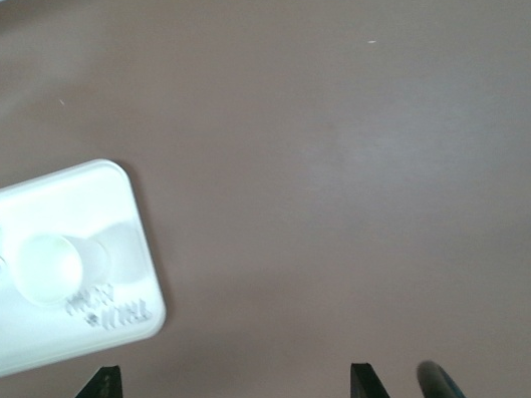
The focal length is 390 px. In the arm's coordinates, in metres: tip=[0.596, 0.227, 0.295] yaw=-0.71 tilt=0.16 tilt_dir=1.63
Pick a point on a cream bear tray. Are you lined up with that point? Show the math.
Cream bear tray: pixel (48, 278)
Going straight down, the gripper lands at: (278, 279)
Gap right in the picture: about -0.259 m
Gap up in the picture: about 0.005 m
Picture right, in the arm's axes = (cos(yaw), sin(yaw)) = (cos(-0.71), sin(-0.71)) = (0.758, -0.652)
Picture up, in the arm's axes = (-sin(yaw), cos(yaw)) = (0.652, 0.758)
Move = gap right * picture right + gap up * picture up = -0.259 * (0.758, -0.652) + 0.005 * (0.652, 0.758) = (-0.193, 0.173) m
Goal = tip + move = (0.596, 0.227) + (-0.193, 0.173) = (0.403, 0.400) m
Distance to move = sqrt((-0.193)^2 + 0.173^2) = 0.259 m
Lined up (within 0.02 m)? 0.259 >= 0.02, so no
